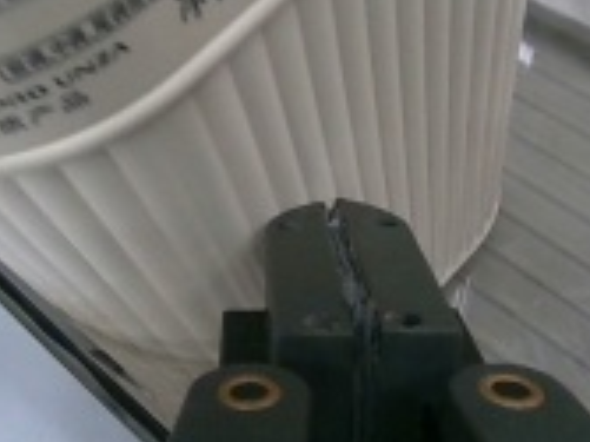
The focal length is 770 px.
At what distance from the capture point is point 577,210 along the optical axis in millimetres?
187

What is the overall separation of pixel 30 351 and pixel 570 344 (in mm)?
129

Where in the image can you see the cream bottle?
(224, 65)

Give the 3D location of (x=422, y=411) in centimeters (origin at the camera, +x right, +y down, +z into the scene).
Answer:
(1.3, 1.9, 7.9)

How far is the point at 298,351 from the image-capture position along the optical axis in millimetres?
78

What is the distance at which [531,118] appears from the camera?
0.200 meters

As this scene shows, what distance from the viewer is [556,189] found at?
19.0 centimetres

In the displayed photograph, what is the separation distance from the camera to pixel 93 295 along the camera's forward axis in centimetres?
9.5

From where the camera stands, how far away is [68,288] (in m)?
0.097

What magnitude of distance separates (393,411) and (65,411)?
12.6 centimetres

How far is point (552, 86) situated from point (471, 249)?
0.180 feet

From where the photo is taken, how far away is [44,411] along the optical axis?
183 mm

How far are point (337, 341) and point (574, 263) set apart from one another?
11.9 centimetres

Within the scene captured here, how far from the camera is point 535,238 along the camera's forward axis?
0.185 metres

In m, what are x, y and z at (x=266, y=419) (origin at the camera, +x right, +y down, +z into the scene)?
(-0.003, 0.017, 0.068)
